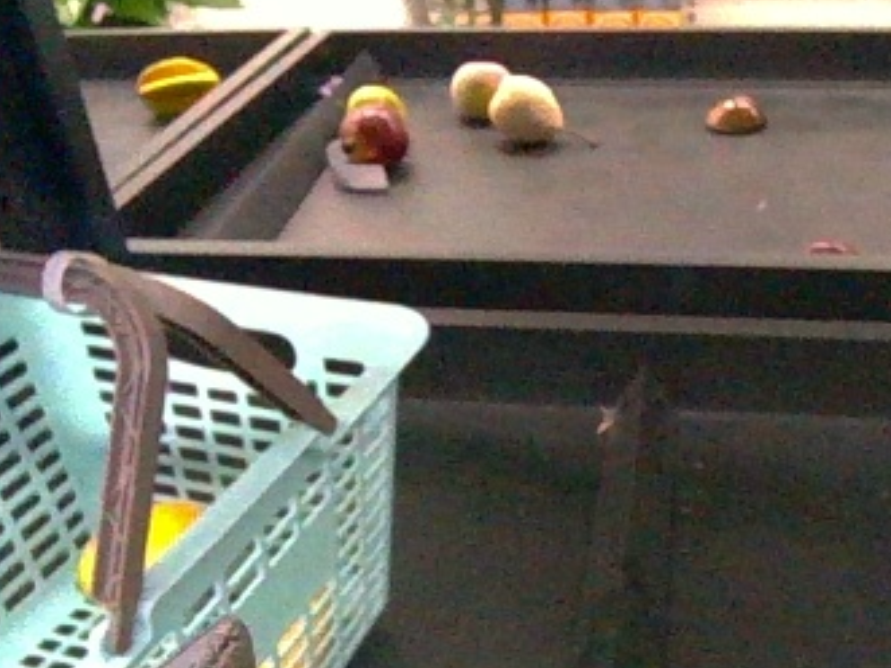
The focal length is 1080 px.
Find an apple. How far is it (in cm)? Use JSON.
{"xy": [375, 133], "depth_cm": 136.5}
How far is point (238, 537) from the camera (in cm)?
41.8
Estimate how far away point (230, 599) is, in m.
0.44
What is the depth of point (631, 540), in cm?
68.7
